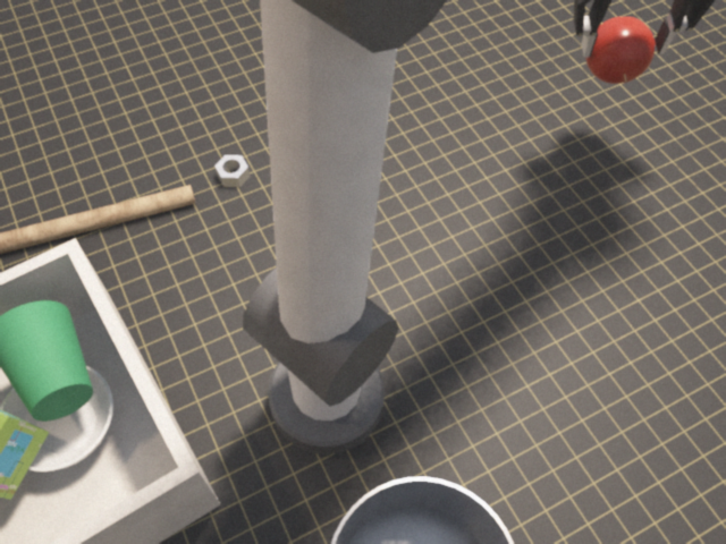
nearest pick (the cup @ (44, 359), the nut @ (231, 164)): the cup
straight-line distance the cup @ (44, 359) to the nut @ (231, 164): 38 centimetres
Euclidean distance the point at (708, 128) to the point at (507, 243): 37 centimetres
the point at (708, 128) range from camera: 101 centimetres
